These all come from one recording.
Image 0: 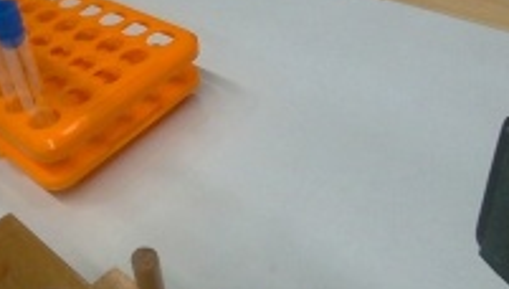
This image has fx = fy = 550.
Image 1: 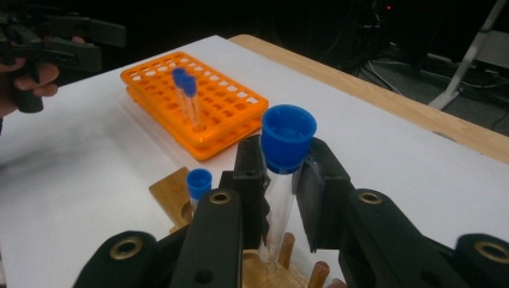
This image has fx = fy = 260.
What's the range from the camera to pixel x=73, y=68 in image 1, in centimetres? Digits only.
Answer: 23.9
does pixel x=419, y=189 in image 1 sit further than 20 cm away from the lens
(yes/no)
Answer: Yes.
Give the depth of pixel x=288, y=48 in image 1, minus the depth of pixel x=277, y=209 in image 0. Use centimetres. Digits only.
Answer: 142.8
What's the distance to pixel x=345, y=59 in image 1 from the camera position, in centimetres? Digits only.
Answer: 161.5
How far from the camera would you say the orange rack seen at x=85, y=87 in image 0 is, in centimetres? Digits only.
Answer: 29.6
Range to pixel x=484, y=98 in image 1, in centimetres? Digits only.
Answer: 153.2
